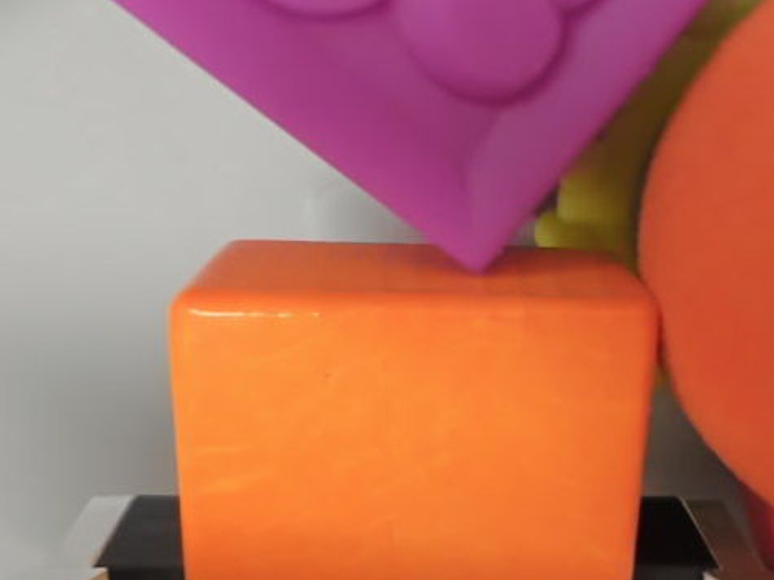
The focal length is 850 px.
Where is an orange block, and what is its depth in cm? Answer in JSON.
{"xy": [409, 435], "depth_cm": 7.7}
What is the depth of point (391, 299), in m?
0.07
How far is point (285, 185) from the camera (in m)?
0.13
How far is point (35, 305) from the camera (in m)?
0.14
